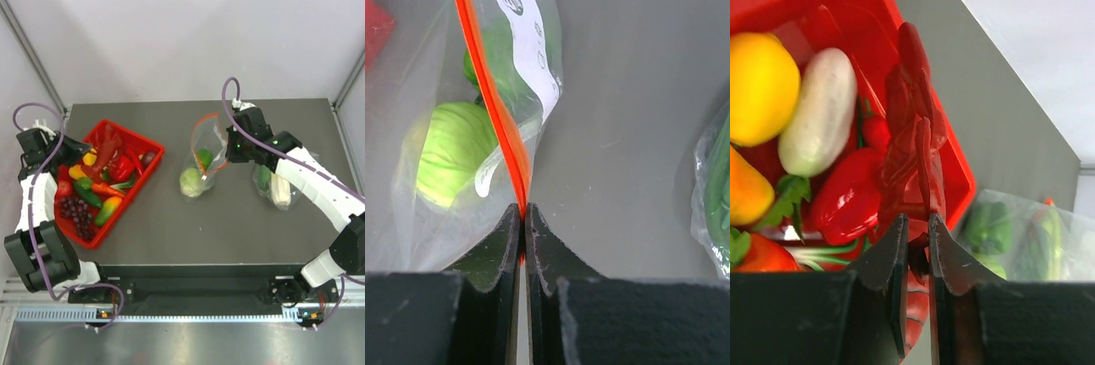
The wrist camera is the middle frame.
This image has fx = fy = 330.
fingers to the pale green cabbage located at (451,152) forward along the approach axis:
10.8 centimetres
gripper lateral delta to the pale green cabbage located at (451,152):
left: 6.3 centimetres
